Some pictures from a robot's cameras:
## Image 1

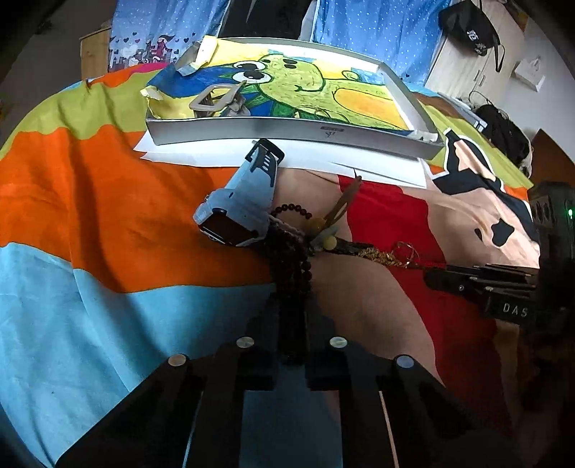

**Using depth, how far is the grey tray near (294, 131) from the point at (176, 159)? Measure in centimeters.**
11.6

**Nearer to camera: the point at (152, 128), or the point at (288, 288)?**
point at (288, 288)

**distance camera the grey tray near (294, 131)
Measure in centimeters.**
19.2

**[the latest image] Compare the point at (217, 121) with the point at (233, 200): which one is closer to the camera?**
point at (233, 200)

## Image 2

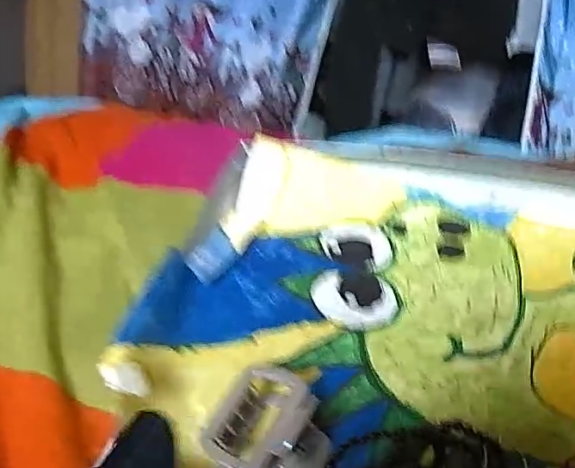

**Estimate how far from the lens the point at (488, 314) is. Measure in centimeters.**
31.2

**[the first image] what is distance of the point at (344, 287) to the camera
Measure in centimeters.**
13.7

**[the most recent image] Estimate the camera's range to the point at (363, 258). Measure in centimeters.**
35.4

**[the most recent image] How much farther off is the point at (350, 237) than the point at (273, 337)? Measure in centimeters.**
5.2

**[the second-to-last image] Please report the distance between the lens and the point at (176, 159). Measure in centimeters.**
17.8

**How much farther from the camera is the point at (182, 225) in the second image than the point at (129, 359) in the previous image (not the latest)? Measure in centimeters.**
34.3

